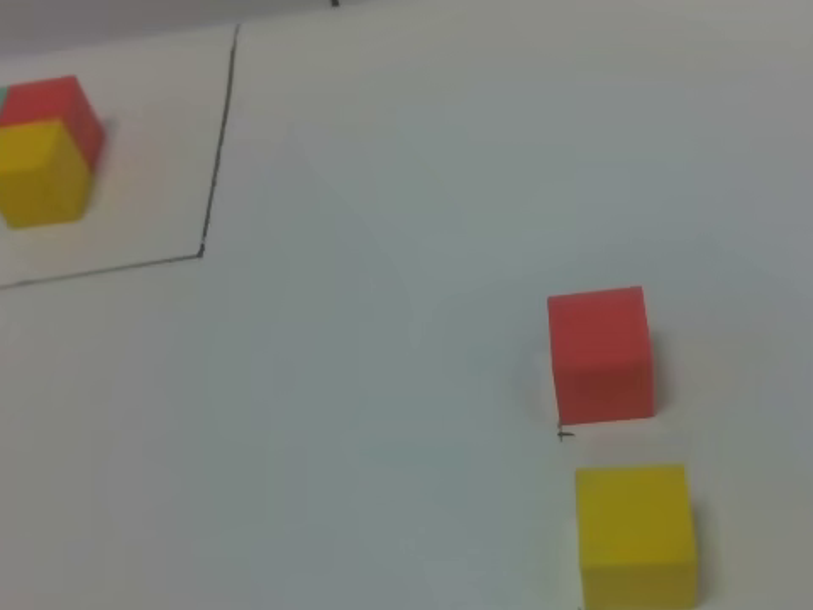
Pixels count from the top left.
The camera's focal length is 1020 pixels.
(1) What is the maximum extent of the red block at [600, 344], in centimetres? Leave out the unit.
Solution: 5.5
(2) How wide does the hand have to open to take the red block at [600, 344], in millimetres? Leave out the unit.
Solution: 39
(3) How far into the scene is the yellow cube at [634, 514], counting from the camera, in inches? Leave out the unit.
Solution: 14.2
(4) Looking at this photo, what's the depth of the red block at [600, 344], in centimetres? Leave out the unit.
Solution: 41.0
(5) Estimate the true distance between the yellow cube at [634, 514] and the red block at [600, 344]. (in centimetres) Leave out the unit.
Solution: 8.0
